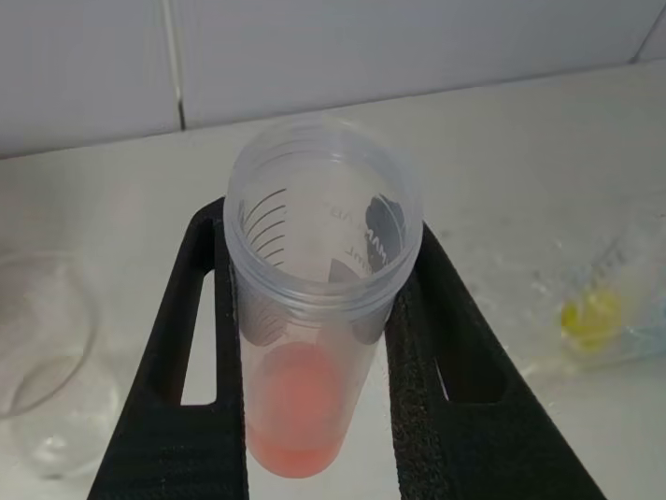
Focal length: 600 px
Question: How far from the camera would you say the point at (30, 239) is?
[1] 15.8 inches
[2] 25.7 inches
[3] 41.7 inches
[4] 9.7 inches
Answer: 1

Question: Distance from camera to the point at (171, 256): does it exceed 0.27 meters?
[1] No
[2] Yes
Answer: 2

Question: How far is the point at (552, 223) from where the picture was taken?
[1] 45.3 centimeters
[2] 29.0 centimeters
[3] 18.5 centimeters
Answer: 1

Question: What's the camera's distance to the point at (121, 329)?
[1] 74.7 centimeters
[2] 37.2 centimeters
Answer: 2

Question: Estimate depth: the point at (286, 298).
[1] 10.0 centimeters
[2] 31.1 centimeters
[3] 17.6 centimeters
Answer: 1

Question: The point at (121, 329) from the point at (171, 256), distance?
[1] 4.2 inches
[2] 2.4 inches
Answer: 2

